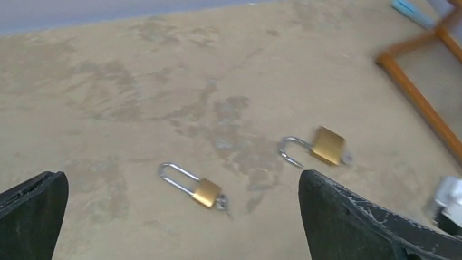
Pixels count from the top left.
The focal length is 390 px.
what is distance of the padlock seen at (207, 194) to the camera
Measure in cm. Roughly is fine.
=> Approximately 48 cm
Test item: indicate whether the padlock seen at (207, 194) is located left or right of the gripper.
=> Right
